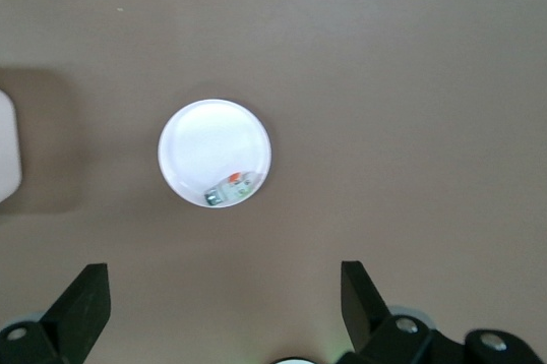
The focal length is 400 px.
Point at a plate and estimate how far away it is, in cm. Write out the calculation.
Location: (214, 139)
Opposite edges: (159, 154), (270, 154)
Apparent size = 270 - 159 = 111 px
True size ≈ 18.6 cm
Distance from the camera = focal length × true size / apparent size = 400 × 18.6 / 111 = 67.0 cm
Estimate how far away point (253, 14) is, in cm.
63.1
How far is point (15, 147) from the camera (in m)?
0.662
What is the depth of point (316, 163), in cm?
66.9
